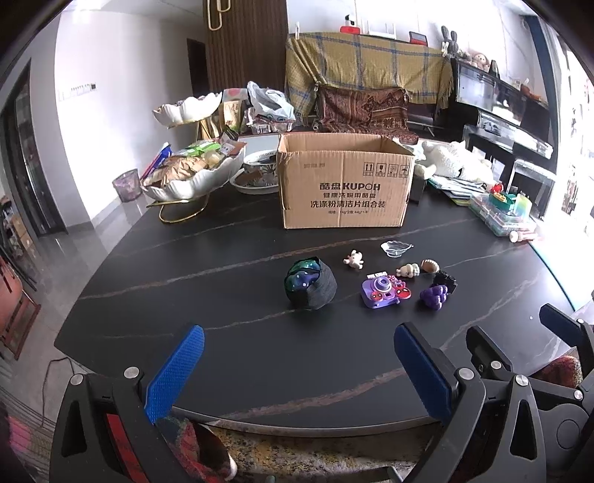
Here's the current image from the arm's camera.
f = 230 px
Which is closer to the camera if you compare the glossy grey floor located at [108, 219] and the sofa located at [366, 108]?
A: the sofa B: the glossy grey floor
A
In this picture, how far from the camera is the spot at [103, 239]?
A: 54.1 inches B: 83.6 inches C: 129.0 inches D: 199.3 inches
A
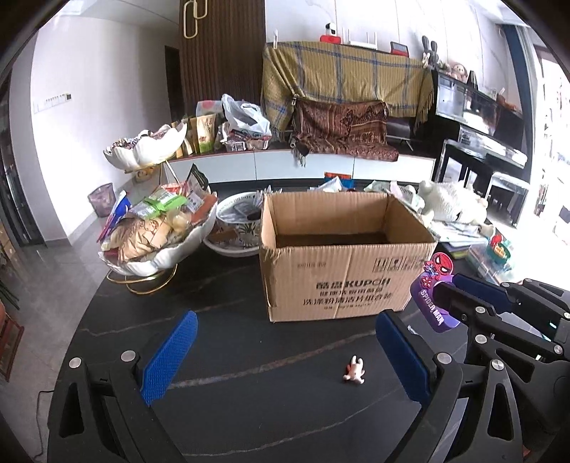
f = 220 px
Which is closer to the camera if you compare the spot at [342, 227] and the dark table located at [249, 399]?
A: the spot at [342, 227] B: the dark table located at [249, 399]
B
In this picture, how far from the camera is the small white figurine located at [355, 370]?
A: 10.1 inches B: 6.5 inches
A
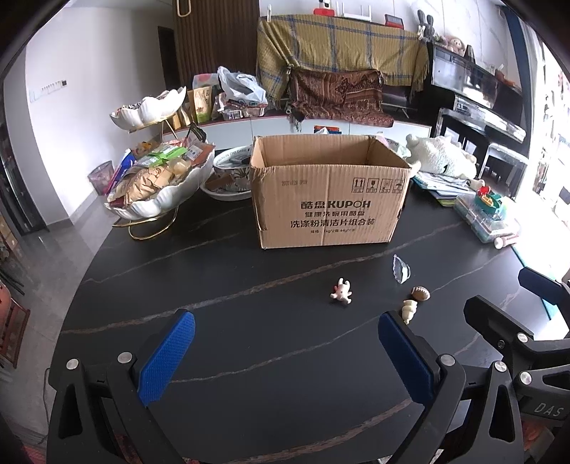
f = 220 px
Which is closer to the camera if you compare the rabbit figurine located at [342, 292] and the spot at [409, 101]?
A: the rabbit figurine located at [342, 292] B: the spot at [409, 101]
A
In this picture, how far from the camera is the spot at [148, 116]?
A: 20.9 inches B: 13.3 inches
B
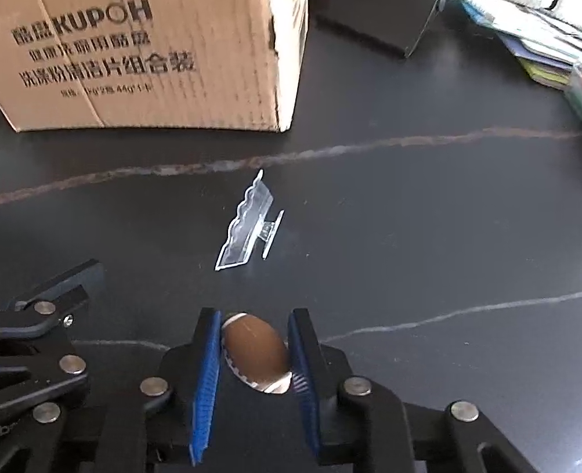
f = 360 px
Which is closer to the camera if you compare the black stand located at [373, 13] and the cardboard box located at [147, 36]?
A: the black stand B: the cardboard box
B
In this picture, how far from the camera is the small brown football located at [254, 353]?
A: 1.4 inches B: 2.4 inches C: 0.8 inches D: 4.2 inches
D
